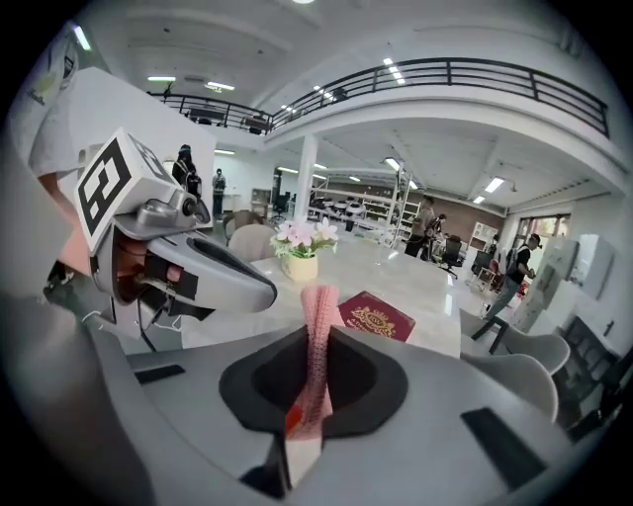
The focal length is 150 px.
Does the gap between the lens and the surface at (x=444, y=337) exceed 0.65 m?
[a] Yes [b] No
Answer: b
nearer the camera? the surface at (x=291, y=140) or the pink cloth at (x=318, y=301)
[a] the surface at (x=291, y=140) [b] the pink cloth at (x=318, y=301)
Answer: b
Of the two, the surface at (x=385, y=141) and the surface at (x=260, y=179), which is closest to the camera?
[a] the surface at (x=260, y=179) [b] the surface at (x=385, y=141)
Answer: b
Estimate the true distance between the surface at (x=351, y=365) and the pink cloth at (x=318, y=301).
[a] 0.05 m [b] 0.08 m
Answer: a
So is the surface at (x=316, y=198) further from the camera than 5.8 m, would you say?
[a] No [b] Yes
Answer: a
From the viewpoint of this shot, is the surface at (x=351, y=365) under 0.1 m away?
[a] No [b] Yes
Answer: b
